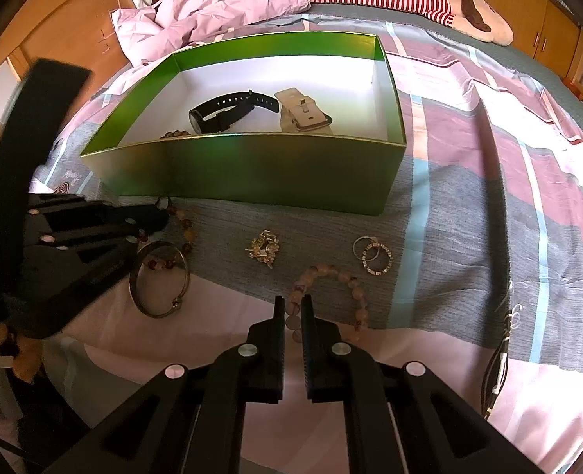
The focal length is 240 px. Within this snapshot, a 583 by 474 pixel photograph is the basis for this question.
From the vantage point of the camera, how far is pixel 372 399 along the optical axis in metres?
0.053

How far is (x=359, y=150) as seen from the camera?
0.118 metres

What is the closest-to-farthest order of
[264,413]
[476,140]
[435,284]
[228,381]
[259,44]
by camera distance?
[228,381], [264,413], [435,284], [476,140], [259,44]

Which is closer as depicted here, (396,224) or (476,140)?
(396,224)

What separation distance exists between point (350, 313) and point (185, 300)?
116mm

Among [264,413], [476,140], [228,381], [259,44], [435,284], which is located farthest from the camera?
[259,44]

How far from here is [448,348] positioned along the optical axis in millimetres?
123

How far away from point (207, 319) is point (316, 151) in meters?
0.129

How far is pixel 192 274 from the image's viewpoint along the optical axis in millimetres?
169

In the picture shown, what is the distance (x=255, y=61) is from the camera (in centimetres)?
24.9

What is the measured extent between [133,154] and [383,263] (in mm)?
201

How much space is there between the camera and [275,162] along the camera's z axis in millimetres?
139

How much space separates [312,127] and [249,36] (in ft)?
0.654

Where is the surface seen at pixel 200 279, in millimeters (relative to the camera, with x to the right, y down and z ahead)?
(-67, 31, 166)

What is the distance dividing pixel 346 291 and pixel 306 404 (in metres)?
0.078

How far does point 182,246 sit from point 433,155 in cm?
23.8

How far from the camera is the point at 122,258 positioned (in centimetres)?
9.9

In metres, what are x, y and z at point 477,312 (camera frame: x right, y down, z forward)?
(0.132, 0.053, 0.127)

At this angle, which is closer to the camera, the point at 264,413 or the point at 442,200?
the point at 264,413

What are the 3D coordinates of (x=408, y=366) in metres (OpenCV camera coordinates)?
(0.039, 0.043, 0.065)

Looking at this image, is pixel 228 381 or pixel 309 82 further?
pixel 309 82

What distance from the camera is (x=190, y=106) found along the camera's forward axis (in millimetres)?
274

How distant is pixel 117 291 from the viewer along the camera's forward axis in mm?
170
